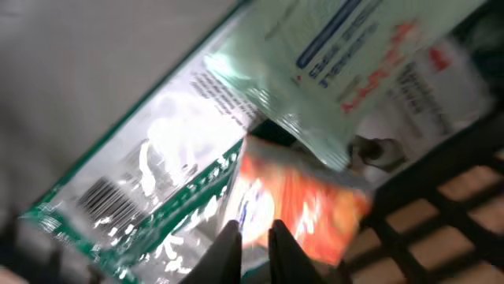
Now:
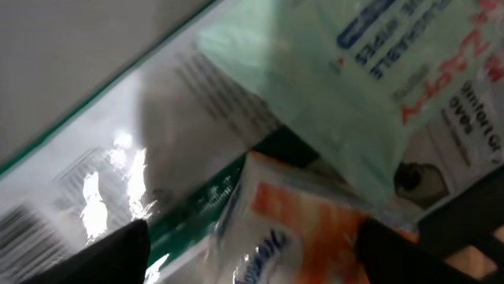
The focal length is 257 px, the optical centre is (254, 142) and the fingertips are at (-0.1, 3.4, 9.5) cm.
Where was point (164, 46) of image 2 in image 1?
[182, 67]
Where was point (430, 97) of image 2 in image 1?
[364, 96]
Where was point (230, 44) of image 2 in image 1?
[226, 67]
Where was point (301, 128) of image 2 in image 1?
[280, 121]
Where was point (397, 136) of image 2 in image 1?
[343, 124]
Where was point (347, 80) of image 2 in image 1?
[304, 90]
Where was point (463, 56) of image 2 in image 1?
[386, 67]
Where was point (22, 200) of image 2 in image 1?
[102, 175]
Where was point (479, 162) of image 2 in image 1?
[431, 134]
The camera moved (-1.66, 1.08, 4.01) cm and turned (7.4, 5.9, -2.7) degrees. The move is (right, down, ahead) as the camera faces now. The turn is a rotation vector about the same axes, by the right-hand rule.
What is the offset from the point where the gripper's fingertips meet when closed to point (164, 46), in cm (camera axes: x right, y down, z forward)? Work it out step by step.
Match in image 1: (182, 67)
Lens distortion: small
With the camera's turn undone = (182, 67) rotated by (-7.4, -5.9, 2.7) degrees = (158, 96)
Shift in y = 96 - 46 = 50 px
Pixels from centre = 96 - 142 = -46 px
Depth = (focal length * move down - pixels from centre * move ahead) / shift = (257 * 1.08 - (-46) * 4.01) / 50 = (277.56 - (-184.46)) / 50 = 462.02 / 50 = 9.2 cm
Right of the camera = (x - centre x) * depth / focal length = (164 - 254) * 9.2 / 257 = -3.2 cm
Down from the camera = (y - centre y) * depth / focal length = (46 - 142) * 9.2 / 257 = -3.4 cm
Offset = (right, down, depth) - fingertips = (-3.2, -3.4, 9.2) - (-0.1, 3.4, 9.5) = (-3.1, -6.8, -0.3) cm
Between the fingers? no
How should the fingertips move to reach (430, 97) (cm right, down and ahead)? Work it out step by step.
Match in image 1: (364, 96)
Lens distortion: small
With the camera's turn undone = (364, 96) rotated by (-7.4, -5.9, 2.7) degrees = (334, 135)
Shift in x = 334 - 430 = -96 px
Pixels from centre = 334 - 254 = 80 px
Depth = (focal length * move right - pixels from centre * move ahead) / shift = (257 * (-1.66) - 80 * 4.01) / (-96) = (-426.62 - 320.8) / (-96) = -747.42 / (-96) = 7.8 cm
Right of the camera = (x - centre x) * depth / focal length = (430 - 254) * 7.8 / 257 = 5.3 cm
Down from the camera = (y - centre y) * depth / focal length = (97 - 142) * 7.8 / 257 = -1.4 cm
Offset = (right, down, depth) - fingertips = (5.3, -1.4, 7.8) - (-0.1, 3.4, 9.5) = (5.4, -4.8, -1.7) cm
Between the fingers? no
